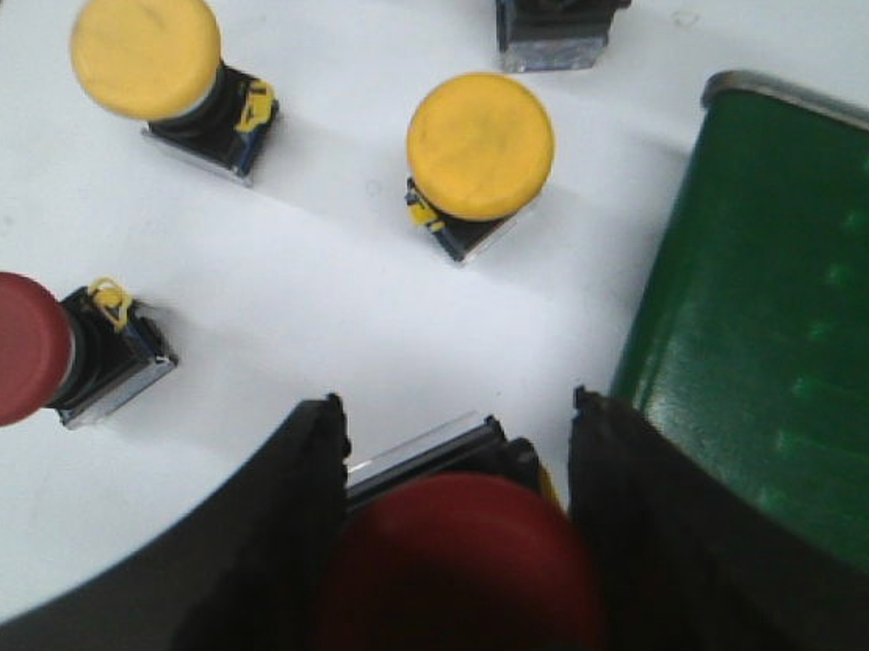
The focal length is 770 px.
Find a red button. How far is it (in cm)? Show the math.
Position in the image: (13, 341)
Endpoints: (13, 274), (13, 421)
Apparent size = 421 - 274 = 147 px
Real size: about 3.6 cm
Depth = focal length * real size / apparent size = 770 * 3.6 / 147 = 18.9 cm
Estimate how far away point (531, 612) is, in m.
0.097
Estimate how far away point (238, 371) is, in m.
0.263
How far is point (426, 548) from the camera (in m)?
0.100
